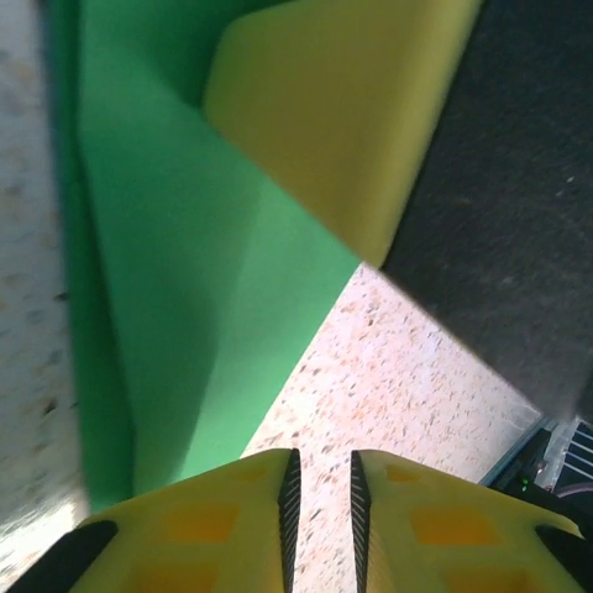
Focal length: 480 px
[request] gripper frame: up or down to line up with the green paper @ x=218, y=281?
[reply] Up
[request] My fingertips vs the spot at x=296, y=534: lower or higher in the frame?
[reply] Higher
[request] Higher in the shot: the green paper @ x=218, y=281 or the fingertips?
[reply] The green paper @ x=218, y=281
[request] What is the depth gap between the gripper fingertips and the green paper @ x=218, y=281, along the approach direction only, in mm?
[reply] 19 mm
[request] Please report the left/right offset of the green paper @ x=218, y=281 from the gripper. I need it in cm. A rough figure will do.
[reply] Left: 2 cm
